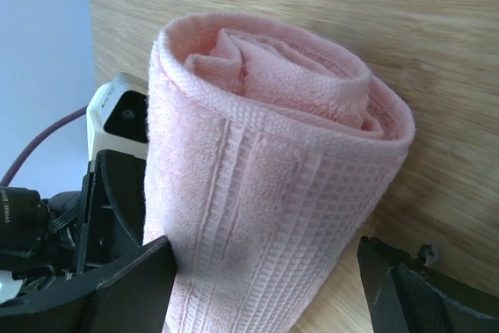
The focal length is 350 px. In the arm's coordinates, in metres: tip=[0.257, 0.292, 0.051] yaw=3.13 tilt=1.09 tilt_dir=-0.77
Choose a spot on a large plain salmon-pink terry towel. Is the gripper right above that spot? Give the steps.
Large plain salmon-pink terry towel: pixel (278, 140)
Where the gripper would land: (331, 232)
Gap right in the image ≈ 0.039 m, after correcting for the viewing angle (in raw pixels, the point is left of the landing spot)
Gap up in the image ≈ 0.047 m
Image right, in the arm's axes = (cos(yaw), sin(yaw)) = (cos(3.13), sin(3.13)) = (-1.000, 0.012)
Image up, in the arm's axes = (-sin(yaw), cos(yaw)) = (-0.012, -1.000)
Move = gap right × image right + gap up × image up = 0.039 × (-1.000, 0.012) + 0.047 × (-0.012, -1.000) = (-0.040, -0.047) m
Target = tip + move = (0.257, 0.292) + (-0.040, -0.047) = (0.217, 0.245) m
Length of the move = √((-0.040)² + (-0.047)²) = 0.062 m
Lined up (within 0.02 m)? 0.062 ≥ 0.02, so no
